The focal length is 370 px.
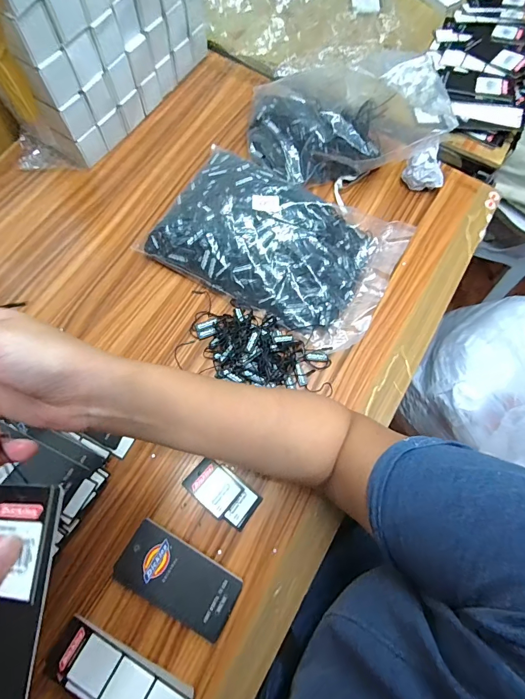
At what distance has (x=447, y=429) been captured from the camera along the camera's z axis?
0.931 meters

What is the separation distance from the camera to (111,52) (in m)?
0.430

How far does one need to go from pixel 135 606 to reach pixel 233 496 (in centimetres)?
12.8

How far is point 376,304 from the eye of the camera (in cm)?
42.5

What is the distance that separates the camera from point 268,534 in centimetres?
36.2

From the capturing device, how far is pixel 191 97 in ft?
1.785

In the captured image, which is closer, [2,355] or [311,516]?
[2,355]

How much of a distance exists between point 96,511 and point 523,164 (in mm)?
1011

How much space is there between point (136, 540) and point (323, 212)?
1.315 ft

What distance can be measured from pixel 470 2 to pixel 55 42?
27.07 inches

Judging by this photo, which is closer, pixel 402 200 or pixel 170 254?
pixel 170 254

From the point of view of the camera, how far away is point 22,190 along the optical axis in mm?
479

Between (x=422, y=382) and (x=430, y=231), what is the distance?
1.861 feet

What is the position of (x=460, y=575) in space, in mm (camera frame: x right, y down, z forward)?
(96, 110, 178)

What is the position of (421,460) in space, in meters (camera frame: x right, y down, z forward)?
(0.104, 0.073, 0.240)

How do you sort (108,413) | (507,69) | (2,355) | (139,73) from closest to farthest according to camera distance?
(2,355) → (108,413) → (139,73) → (507,69)

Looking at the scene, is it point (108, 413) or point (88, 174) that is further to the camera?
point (88, 174)

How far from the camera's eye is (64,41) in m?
0.380

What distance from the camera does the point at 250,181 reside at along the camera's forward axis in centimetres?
42.8

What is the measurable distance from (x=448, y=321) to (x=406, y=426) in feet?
1.120

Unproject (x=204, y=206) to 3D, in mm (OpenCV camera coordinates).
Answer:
(-67, -166, 423)

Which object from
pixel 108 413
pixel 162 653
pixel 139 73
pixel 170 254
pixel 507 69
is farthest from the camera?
pixel 507 69

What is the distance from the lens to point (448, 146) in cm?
52.2
